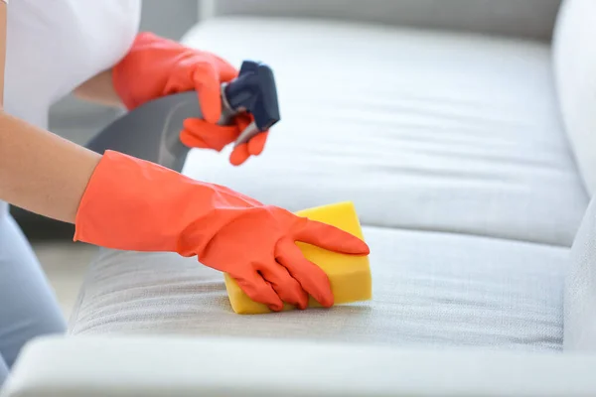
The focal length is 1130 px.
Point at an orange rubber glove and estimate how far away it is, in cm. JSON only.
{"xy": [208, 228], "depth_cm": 109.8}
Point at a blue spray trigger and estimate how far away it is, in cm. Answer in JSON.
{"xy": [254, 93], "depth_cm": 129.1}
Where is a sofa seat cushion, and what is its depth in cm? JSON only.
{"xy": [395, 311], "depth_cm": 113.3}
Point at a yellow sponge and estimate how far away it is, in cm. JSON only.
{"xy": [330, 262], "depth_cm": 111.3}
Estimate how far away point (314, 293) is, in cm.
110.8
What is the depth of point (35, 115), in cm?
124.8
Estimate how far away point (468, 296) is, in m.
1.17
